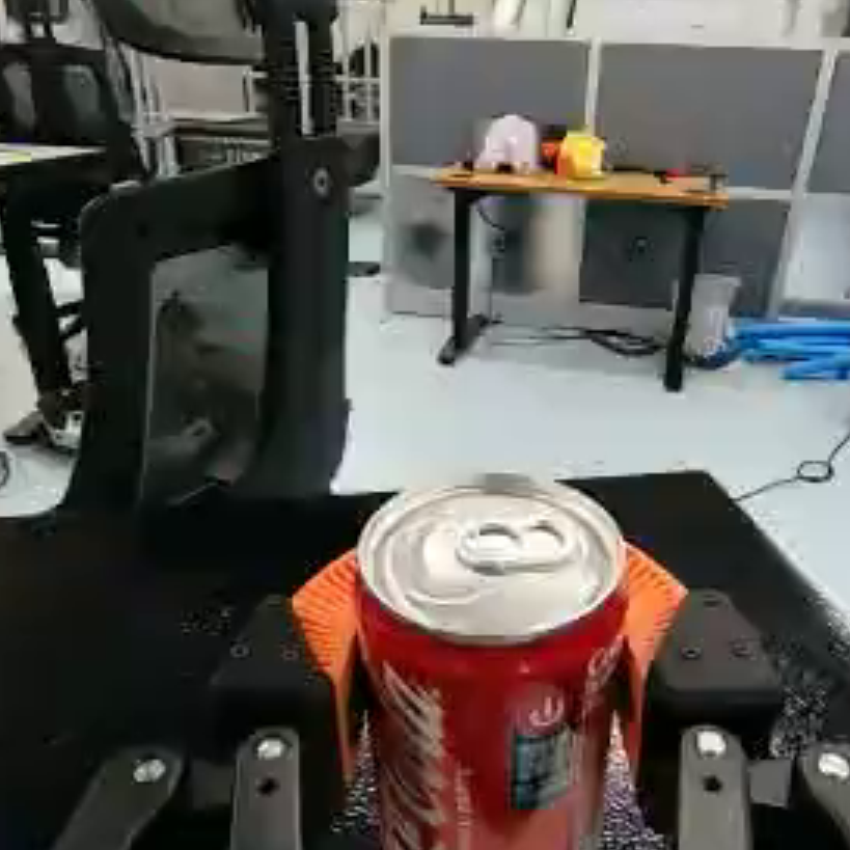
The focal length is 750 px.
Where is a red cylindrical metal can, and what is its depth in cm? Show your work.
Pixel: (493, 605)
Opposite edges: (375, 714), (611, 714)
Size in pixels = 611 - 375 = 236 px
Actual size ≈ 4.9 cm
Distance = focal length · actual size / size in pixels = 750 · 4.9 / 236 = 15.6 cm
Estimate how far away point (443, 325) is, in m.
3.431
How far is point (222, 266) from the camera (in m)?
0.595
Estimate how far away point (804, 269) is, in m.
3.108
